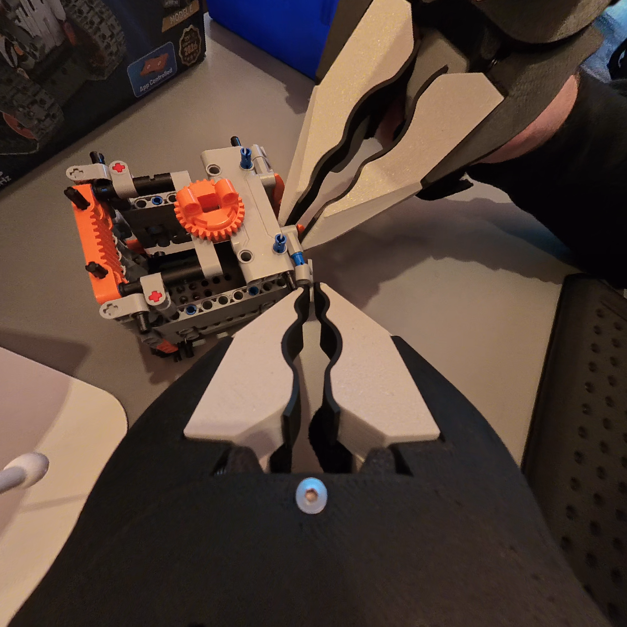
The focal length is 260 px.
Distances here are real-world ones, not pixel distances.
How far are the spot at (570, 70) and the spot at (20, 365) from each other? Round it. Answer: 31 cm
How far are the spot at (594, 202) and the spot at (297, 108) from each other? Round it. Answer: 29 cm
How far are the spot at (311, 22) and the spot at (222, 406) from each other? Round it. Answer: 35 cm
